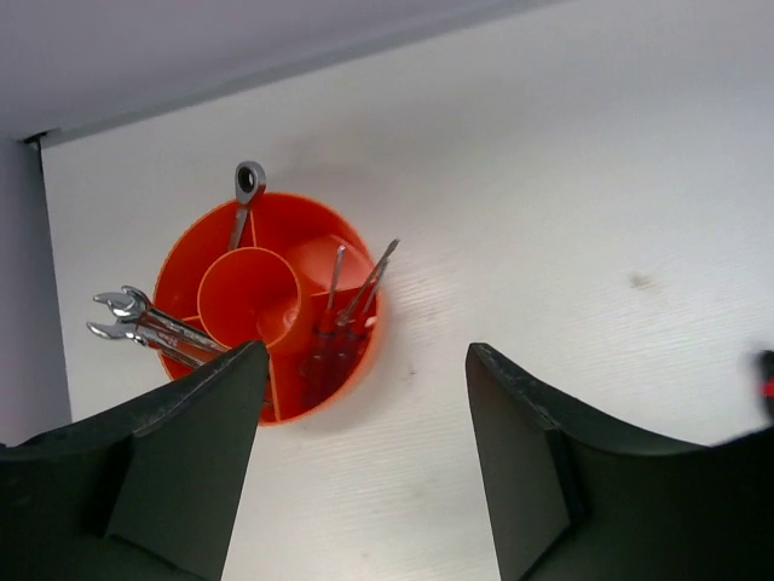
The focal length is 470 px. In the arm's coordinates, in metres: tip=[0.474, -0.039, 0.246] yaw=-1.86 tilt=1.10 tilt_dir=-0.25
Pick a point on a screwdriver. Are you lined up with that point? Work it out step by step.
Screwdriver: at (323, 335)
Spot straight below the gripper: (399, 380)
Offset right in the picture ≈ -0.057 m
Offset up in the picture ≈ 0.032 m
Picture right, in the arm's axes = (cos(yaw), sin(yaw)) = (cos(-1.86), sin(-1.86)) = (-0.285, -0.958)
Picture up, in the arm's axes = (-sin(yaw), cos(yaw)) = (0.958, -0.285)
Move = offset right × picture right + offset up × picture up = -0.057 × (-0.285, -0.958) + 0.032 × (0.958, -0.285) = (0.047, 0.045) m
Goal = tip + move = (0.474, -0.039) + (0.047, 0.045) = (0.521, 0.006) m
Distance to move = √(0.047² + 0.045²) = 0.065 m
Lined up (within 0.02 m)? 0.065 ≥ 0.02, so no
